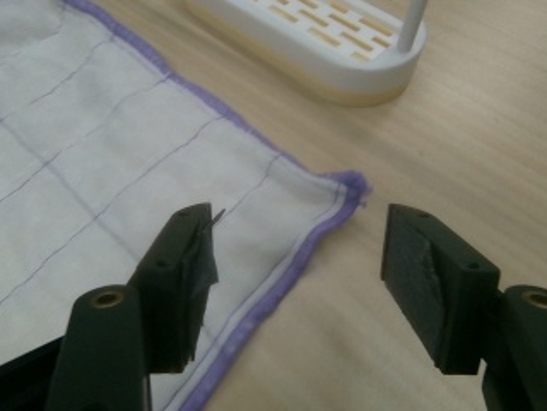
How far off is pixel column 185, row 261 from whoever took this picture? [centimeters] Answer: 7.3 centimeters
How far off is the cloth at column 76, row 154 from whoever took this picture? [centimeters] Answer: 18.8 centimeters
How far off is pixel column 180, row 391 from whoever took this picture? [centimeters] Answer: 13.5 centimeters
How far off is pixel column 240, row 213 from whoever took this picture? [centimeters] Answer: 17.0 centimeters
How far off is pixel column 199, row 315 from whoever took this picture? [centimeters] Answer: 8.2 centimeters
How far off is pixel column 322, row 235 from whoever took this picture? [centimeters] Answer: 16.4 centimeters
